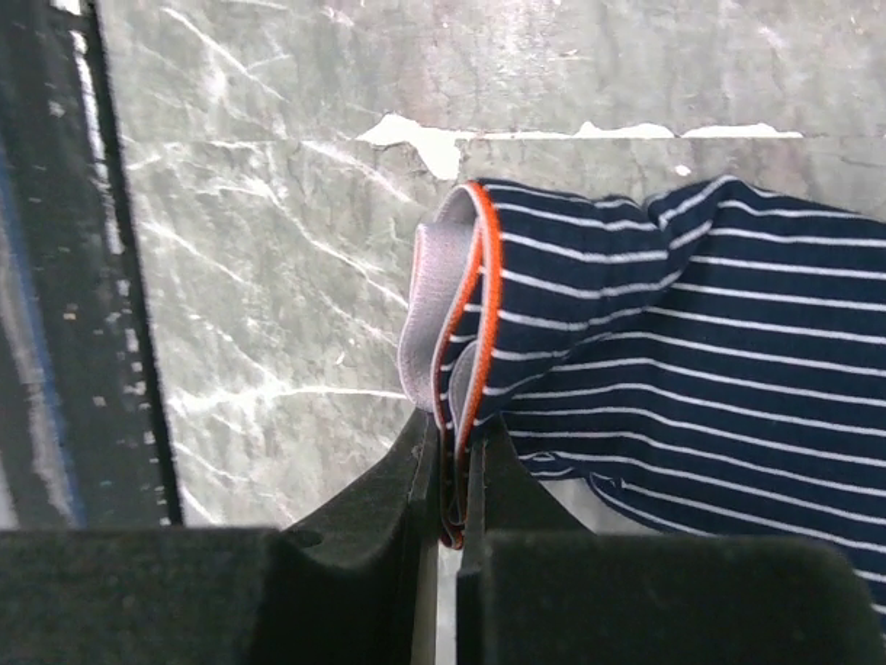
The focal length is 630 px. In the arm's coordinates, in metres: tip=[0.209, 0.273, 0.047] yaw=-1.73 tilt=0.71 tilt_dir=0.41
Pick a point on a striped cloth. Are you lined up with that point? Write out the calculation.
Striped cloth: pixel (792, 369)
Where the gripper would land if lowered straight down: (522, 374)
Gap right in the image ≈ 0.070 m
Gap up in the image ≈ 0.013 m
Image right, in the arm's axes = (cos(yaw), sin(yaw)) = (cos(-1.73), sin(-1.73)) = (-0.159, -0.987)
Image up, in the arm's axes = (-sin(yaw), cos(yaw)) = (0.987, -0.159)
Move = gap right × image right + gap up × image up = 0.070 × (-0.159, -0.987) + 0.013 × (0.987, -0.159) = (0.002, -0.071) m
Goal = tip + move = (0.209, 0.273) + (0.002, -0.071) = (0.211, 0.202) m
Length of the move = √(0.002² + (-0.071)²) = 0.071 m
Lined up (within 0.02 m)? 0.071 ≥ 0.02, so no
